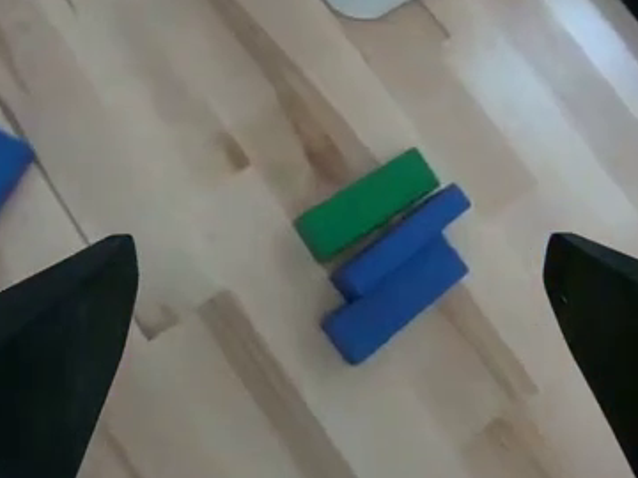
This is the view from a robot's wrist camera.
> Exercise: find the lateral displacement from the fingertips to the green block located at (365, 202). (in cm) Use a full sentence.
The sideways correction needed to align the end effector with the green block located at (365, 202) is 2.2 cm to the right.
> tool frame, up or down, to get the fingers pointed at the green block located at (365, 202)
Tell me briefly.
Move the gripper down.
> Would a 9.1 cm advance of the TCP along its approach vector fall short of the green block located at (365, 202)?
Yes.
